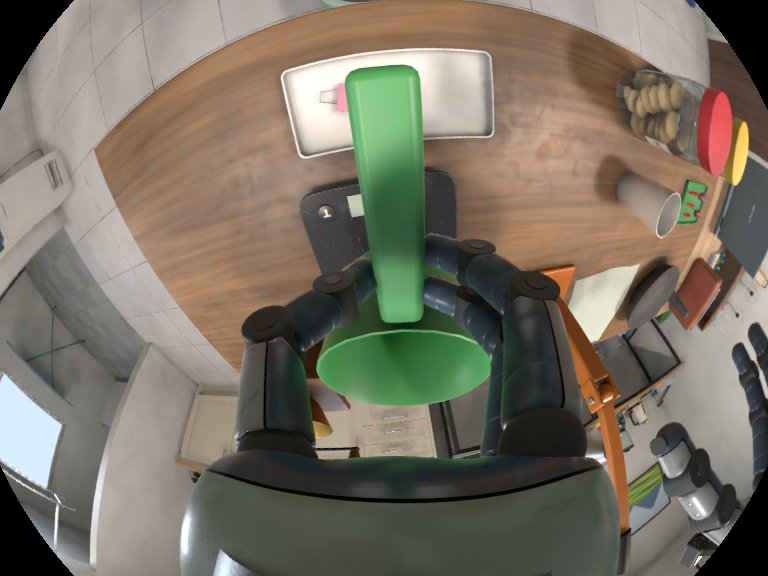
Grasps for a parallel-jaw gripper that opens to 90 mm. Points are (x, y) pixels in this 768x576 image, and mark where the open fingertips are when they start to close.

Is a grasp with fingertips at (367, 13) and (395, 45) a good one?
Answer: No

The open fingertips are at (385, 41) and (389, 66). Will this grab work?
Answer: Yes

